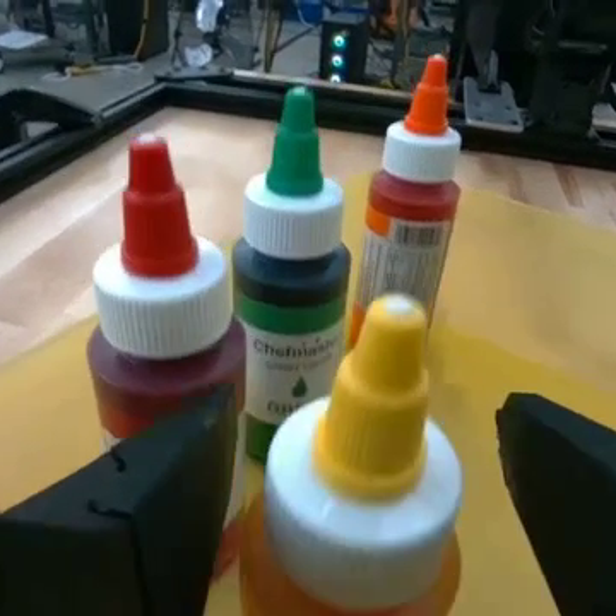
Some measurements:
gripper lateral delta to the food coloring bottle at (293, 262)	1.8 cm left
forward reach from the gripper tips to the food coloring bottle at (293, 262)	4.8 cm
